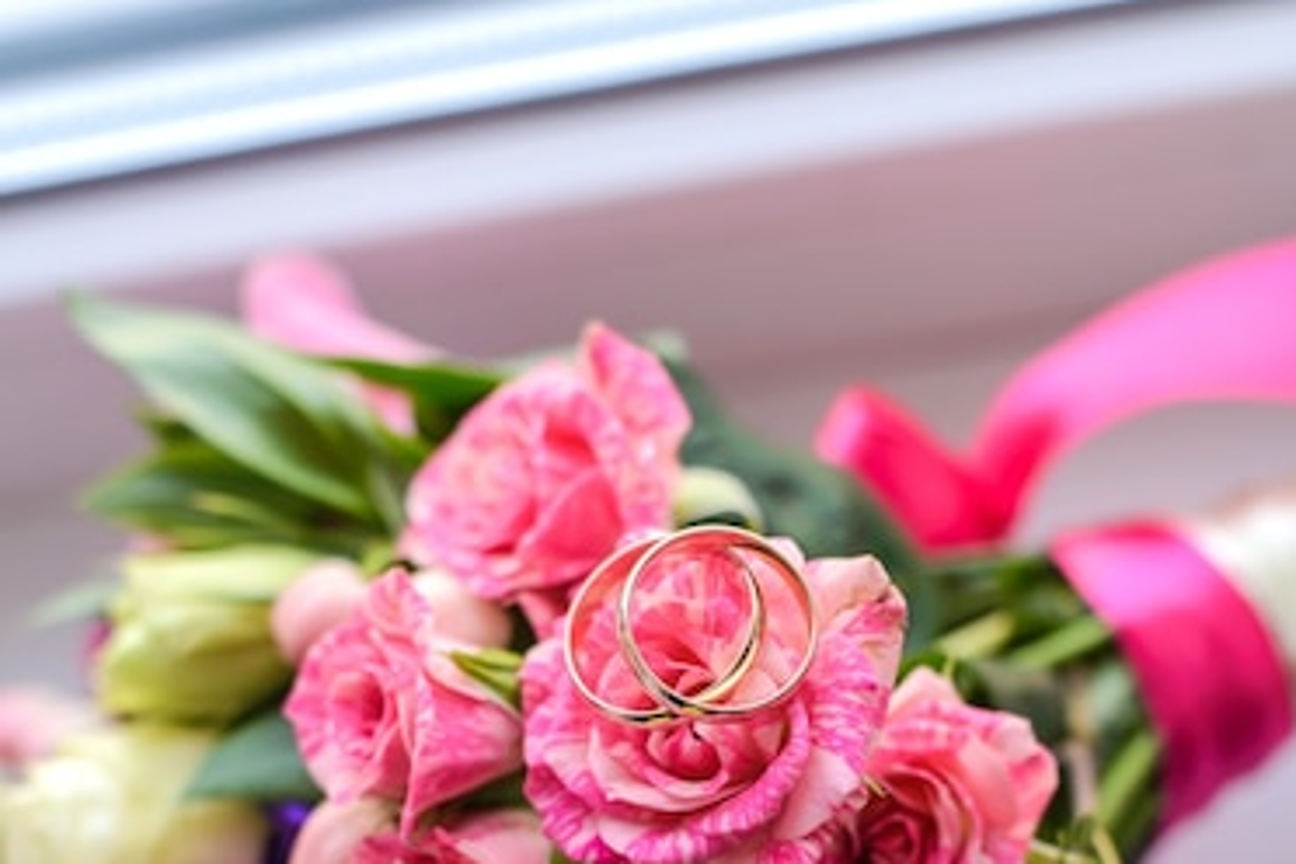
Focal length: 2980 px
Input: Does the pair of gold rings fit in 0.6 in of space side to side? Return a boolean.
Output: False
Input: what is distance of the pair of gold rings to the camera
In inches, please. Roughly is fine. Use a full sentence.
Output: The pair of gold rings appears at a camera distance of 12 in.
